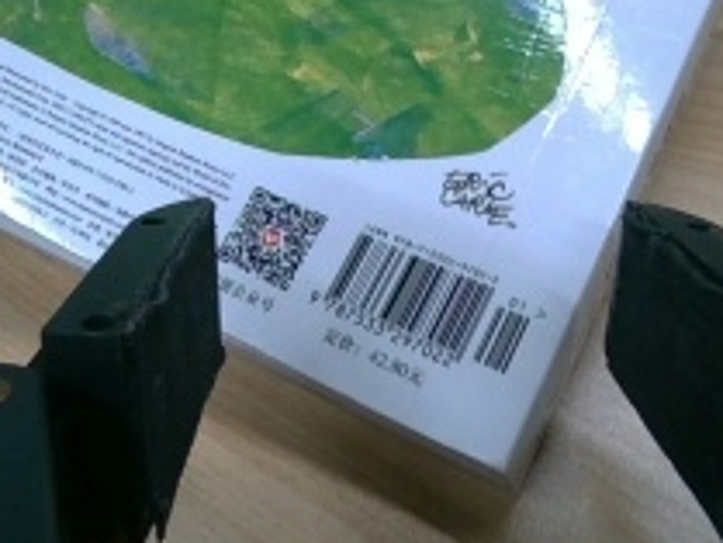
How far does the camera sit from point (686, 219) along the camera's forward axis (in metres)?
0.09

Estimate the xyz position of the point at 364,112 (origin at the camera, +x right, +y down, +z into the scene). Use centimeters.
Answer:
(0.1, -2.8, 13.0)

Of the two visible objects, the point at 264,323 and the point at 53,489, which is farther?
the point at 264,323

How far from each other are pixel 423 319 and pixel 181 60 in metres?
0.07

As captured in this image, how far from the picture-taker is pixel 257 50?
0.442ft

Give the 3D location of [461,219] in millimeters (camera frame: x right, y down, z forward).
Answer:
(16, -9, 122)

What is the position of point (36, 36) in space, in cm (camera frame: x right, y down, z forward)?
(-6.2, -4.5, 13.9)

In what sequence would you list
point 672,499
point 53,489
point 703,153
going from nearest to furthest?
point 53,489
point 672,499
point 703,153

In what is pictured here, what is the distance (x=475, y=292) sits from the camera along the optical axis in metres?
0.12

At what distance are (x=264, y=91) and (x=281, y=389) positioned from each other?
0.174ft

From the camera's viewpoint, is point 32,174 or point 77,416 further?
point 32,174

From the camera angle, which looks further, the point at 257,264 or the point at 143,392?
the point at 257,264

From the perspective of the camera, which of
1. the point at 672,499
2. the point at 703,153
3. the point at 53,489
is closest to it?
the point at 53,489

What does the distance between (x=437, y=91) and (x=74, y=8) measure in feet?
0.23

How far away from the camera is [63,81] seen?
137 mm

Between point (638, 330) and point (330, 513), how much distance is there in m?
0.06

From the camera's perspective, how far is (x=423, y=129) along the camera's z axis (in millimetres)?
128

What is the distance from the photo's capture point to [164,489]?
7.8 centimetres

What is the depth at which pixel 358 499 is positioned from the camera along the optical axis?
0.399 ft

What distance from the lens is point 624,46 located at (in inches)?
5.10

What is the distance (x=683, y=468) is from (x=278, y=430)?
68 millimetres

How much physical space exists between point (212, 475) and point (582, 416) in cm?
6.2

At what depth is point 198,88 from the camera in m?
0.13
